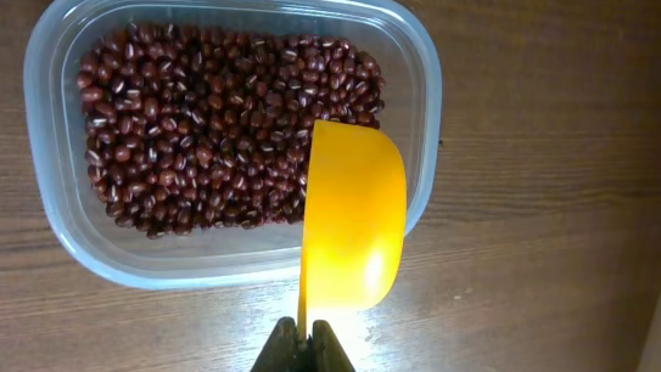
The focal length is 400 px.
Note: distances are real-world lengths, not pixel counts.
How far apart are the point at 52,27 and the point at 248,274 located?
112mm

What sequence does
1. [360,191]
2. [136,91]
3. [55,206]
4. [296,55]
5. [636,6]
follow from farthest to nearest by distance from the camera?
[636,6], [296,55], [136,91], [55,206], [360,191]

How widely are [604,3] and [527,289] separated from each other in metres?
0.234

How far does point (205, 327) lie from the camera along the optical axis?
0.241 m

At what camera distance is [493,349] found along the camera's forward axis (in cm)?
35.4

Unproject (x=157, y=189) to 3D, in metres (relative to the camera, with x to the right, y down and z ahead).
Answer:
(-0.076, 0.001, 0.169)

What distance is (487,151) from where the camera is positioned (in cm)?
29.7

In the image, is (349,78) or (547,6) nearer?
(349,78)

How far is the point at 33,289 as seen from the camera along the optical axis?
0.198 meters

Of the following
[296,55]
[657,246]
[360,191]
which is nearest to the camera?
[360,191]

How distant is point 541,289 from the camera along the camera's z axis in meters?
0.358

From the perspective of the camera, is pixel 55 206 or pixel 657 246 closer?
pixel 55 206

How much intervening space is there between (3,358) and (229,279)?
0.487 feet

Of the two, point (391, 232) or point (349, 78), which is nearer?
point (391, 232)

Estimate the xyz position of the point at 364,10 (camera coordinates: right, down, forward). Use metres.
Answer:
(0.013, -0.069, 0.156)

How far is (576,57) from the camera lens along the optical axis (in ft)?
1.015

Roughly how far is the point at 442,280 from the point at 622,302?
0.239m

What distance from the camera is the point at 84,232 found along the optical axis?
5.43 inches

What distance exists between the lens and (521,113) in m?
0.301

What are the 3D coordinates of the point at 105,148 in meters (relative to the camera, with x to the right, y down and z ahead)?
(-0.090, -0.015, 0.152)

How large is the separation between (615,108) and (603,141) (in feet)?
0.091

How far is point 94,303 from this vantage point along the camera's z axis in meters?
0.211

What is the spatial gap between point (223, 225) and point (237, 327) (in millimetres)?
97
